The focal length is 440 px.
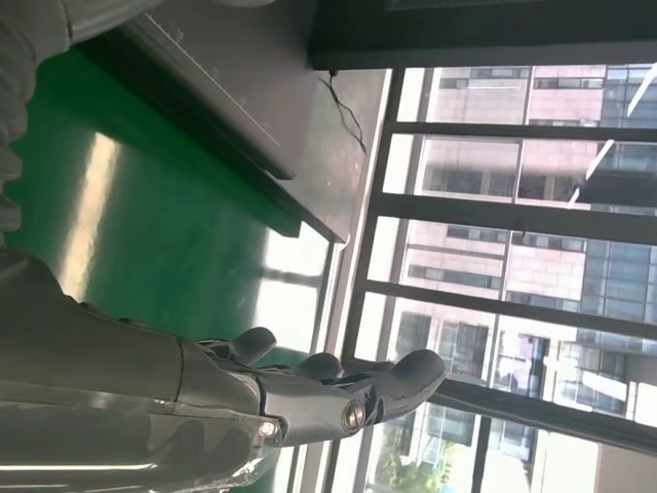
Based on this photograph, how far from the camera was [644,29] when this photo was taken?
19.12 inches

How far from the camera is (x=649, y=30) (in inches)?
19.05

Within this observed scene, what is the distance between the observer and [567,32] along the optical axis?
51.3 centimetres

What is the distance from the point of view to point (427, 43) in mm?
570
